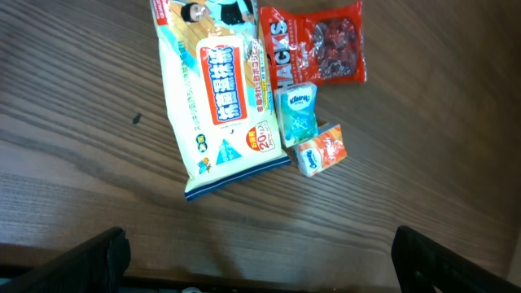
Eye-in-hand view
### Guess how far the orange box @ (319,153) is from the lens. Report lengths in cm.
35.5 centimetres.

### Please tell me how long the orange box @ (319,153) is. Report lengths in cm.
7.3 centimetres.

